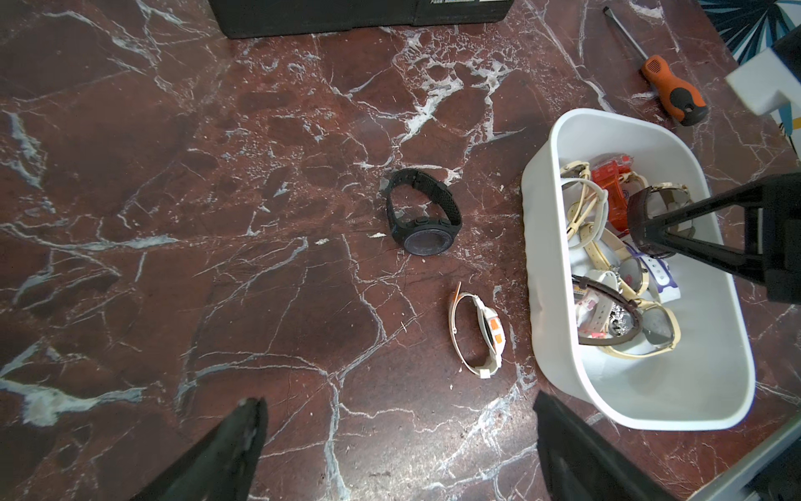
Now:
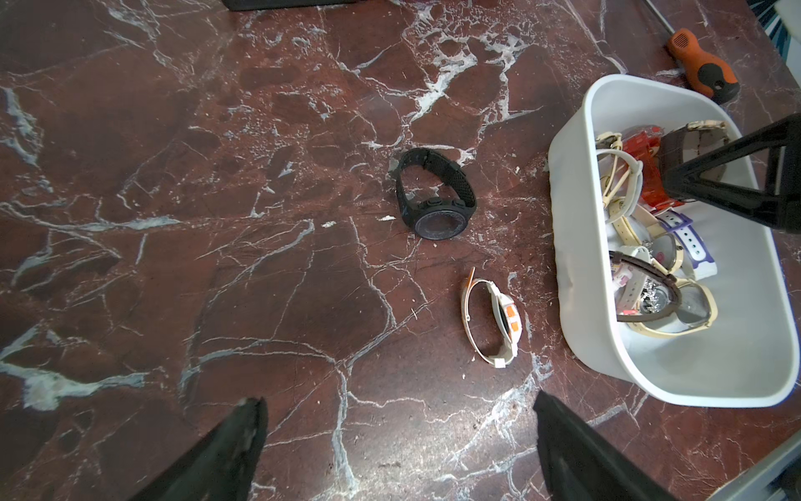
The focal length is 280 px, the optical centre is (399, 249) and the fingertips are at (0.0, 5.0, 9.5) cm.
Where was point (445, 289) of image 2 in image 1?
[433, 303]
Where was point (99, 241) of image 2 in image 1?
[99, 260]
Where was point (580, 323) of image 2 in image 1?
[548, 346]
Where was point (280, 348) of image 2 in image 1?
[275, 362]
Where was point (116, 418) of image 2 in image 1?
[114, 432]
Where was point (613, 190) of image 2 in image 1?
[582, 215]
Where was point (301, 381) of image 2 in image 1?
[295, 394]
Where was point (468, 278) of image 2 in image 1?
[455, 292]
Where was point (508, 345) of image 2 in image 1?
[493, 357]
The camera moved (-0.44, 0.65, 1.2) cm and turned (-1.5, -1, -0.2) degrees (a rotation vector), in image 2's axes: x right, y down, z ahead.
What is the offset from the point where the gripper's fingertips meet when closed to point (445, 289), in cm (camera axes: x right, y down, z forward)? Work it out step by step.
Same point in image 1: (433, 303)
Lens distortion: small
Corrected for the turn = (433, 303) rotated by (1.5, 1, 0.2) degrees = (438, 296)
Shift in x = 438 - 445 = -7 px, too small to triangulate
Depth ≈ 23.8 cm
Right of the camera ≈ 3.9 cm
Down from the camera ≈ 3.2 cm
From the fingertips = (right, down, depth) - fingertips = (3.9, 3.2, 23.8) - (0.0, 5.0, 9.5) = (3.9, -1.8, 14.3) cm
If I closed now, would that point be between the fingertips? no
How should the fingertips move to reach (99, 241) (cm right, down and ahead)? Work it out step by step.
Same point in image 1: (99, 260)
Lens distortion: small, but non-square pixels can throw off triangulation
Depth ≈ 20.1 cm
Right of the camera = (x - centre x) × depth / focal length = (99 - 399) × 20.1 / 280 = -21.5 cm
Down from the camera = (y - centre y) × depth / focal length = (241 - 249) × 20.1 / 280 = -0.6 cm
From the fingertips = (right, down, depth) - fingertips = (-21.5, -0.6, 20.1) - (0.0, 5.0, 9.5) = (-21.5, -5.6, 10.6) cm
If I closed now, would that point be between the fingertips? no
